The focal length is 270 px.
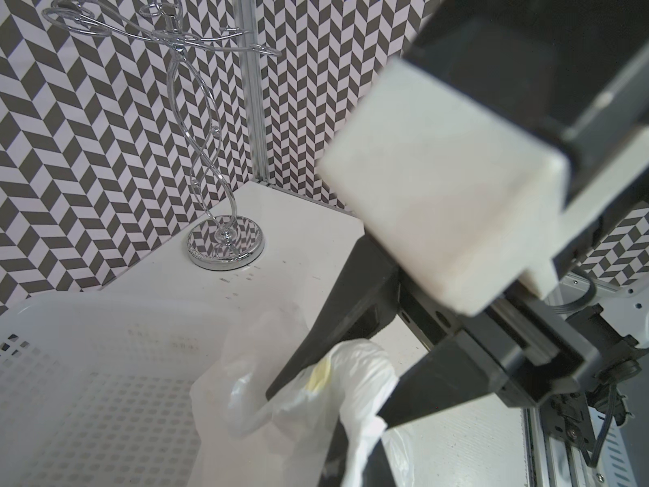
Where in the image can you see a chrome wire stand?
(224,244)

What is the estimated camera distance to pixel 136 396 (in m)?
0.362

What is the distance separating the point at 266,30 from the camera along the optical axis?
0.584 metres

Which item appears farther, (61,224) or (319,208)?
(319,208)

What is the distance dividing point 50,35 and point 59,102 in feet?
0.225

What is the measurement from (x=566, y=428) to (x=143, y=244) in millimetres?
764

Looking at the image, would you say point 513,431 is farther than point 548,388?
Yes

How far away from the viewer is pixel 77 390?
36.3 cm

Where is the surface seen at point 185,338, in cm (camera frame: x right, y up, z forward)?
(-17.8, -11.5, 35.2)

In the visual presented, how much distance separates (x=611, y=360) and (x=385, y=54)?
558 millimetres

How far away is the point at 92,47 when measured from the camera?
0.397 m

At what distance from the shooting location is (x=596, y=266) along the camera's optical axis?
1.886 feet

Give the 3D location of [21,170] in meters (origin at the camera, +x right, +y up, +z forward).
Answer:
(-0.389, 0.087, 0.373)

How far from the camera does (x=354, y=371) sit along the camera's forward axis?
0.101 m

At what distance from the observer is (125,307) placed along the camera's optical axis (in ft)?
1.105

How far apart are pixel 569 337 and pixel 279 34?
2.210 feet

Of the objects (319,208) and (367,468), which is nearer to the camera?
(367,468)

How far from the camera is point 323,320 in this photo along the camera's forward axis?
11.1 centimetres
